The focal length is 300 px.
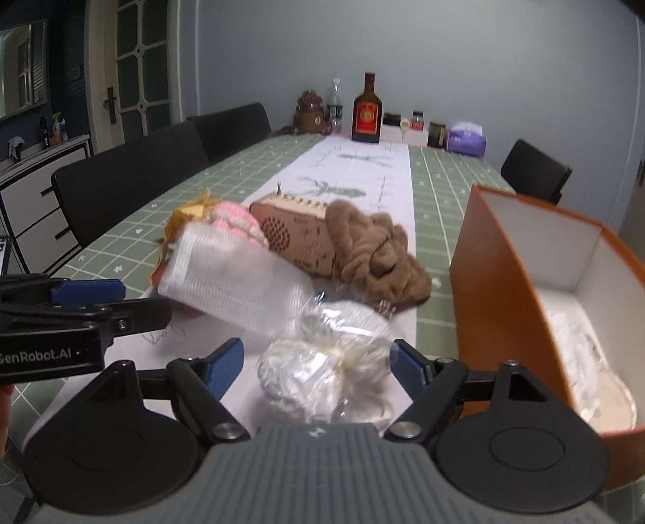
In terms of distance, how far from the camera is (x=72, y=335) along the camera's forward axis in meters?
0.082

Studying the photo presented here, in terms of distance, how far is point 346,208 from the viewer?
0.935 feet

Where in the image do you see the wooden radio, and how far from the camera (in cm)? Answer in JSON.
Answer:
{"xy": [294, 234], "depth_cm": 32.7}

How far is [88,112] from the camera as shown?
127.6 cm

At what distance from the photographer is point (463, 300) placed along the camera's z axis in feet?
0.901

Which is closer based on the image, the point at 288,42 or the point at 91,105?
the point at 288,42

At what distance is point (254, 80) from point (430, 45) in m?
0.720

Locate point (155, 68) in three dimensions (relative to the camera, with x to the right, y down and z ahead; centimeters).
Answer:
(-87.9, -110.2, 119.2)

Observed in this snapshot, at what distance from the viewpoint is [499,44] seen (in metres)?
0.730

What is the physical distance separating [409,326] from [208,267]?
19.2 cm

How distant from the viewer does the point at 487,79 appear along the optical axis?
2.724 feet

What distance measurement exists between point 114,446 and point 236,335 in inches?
8.88

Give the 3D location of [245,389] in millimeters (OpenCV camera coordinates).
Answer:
(-56, 92, 219)

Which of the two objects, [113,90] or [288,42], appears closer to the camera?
[288,42]

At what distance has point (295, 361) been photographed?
14.0cm

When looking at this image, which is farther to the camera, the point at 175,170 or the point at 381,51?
the point at 381,51

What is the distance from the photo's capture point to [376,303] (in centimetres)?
26.7

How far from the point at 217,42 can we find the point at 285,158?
815mm
